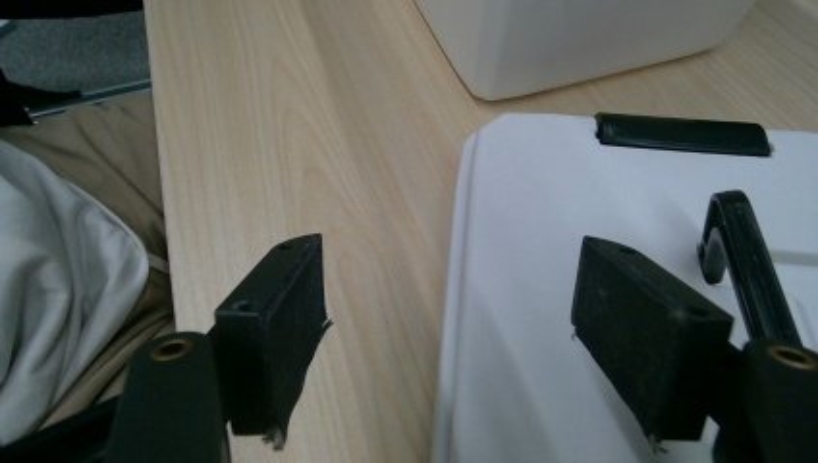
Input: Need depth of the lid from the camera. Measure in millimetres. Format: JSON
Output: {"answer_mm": 166}
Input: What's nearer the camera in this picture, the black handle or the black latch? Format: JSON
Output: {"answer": "black handle"}
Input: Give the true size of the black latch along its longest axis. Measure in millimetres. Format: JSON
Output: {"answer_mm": 70}
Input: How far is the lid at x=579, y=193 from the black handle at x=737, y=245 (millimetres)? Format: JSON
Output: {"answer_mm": 68}
